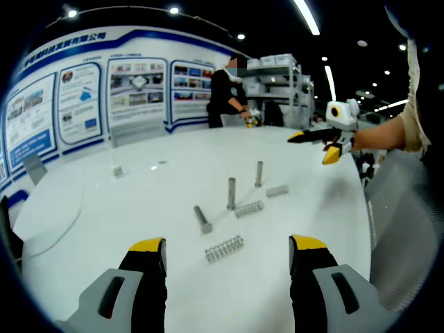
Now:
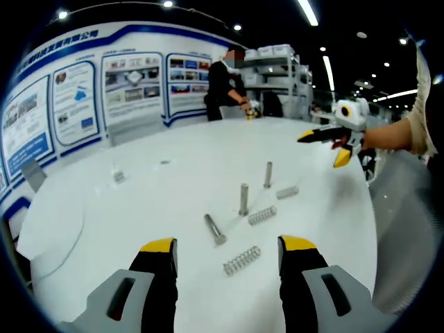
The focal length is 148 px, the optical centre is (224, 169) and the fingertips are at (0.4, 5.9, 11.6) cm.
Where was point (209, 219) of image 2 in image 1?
[198, 210]
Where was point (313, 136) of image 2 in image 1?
[304, 136]
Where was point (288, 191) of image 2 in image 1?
[278, 189]
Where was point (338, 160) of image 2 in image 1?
[327, 157]
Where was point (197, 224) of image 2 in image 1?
[186, 216]
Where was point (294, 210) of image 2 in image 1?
[284, 207]
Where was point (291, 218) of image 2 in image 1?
[281, 214]
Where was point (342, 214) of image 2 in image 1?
[334, 213]
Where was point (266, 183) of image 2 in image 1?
[257, 182]
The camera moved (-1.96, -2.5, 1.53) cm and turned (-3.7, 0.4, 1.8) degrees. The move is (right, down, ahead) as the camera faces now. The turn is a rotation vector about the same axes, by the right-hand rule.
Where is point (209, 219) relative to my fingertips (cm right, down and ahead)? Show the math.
Same point in image 1: (198, 210)
Lens distortion: small
Corrected for the turn = (198, 210) rotated by (3.7, -0.4, -1.8) degrees = (198, 201)
Shift in y = 201 - 219 = -18 px
Pixels from centre = 201 - 169 = 32 px
Depth = (focal length · move down - pixels from centre · move ahead) / shift = (148 · (-2.5) - 32 · 1.53) / (-18) = (-370 - 48.96) / (-18) = -418.96 / (-18) = 23.3 cm
Right of the camera ≈ -2.4 cm
Down from the camera ≈ 8.2 cm
From the fingertips = (right, down, depth) - fingertips = (-2.4, 8.2, 23.3) - (0.4, 5.9, 11.6) = (-2.8, 2.3, 11.7) cm
Would the fingertips close on that exact spot? no
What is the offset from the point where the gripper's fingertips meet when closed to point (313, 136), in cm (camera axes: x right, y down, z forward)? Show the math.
Same point in image 1: (304, 136)
Lens distortion: too large to triangulate
Depth ≈ 26.4 cm
Right of the camera ≈ 18.8 cm
Down from the camera ≈ -7.1 cm
From the fingertips = (right, down, depth) - fingertips = (18.8, -7.1, 26.4) - (0.4, 5.9, 11.6) = (18.4, -13.0, 14.8) cm
Would the fingertips close on that exact spot? no
